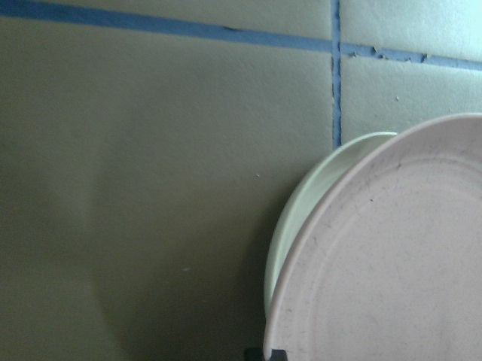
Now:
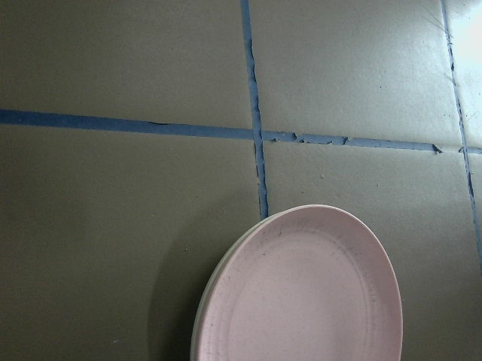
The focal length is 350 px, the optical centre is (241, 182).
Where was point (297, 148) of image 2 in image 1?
[375, 65]
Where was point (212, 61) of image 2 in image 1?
out of view
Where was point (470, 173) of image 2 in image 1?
out of view
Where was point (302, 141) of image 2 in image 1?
[380, 56]
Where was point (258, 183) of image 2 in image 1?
[333, 104]
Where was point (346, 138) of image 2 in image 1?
[424, 55]
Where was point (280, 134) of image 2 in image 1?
[359, 48]
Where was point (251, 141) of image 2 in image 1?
[329, 55]
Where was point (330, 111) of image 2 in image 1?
[411, 22]
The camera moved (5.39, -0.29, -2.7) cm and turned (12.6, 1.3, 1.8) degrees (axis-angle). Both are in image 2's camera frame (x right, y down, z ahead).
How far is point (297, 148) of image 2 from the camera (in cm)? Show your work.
In image 1: (375, 65)
Lens distortion: small
With the camera's turn undone = (375, 65) rotated by (-12.6, -1.3, -1.8) degrees = (357, 143)
Disparity in x = 357 − 297 = 60 px
Pixels from centre = 357 − 241 = 116 px
Depth = (focal length × move right − pixels from centre × move ahead) ÷ disparity = (350 × 5.39 − 116 × (-2.7)) ÷ 60 = (1886.5 − (-313.2)) ÷ 60 = 2199.7 ÷ 60 = 36.7 cm
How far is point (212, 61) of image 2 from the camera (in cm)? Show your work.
In image 1: out of view, so can't triangulate
Depth by eye ≈ 32.5 cm
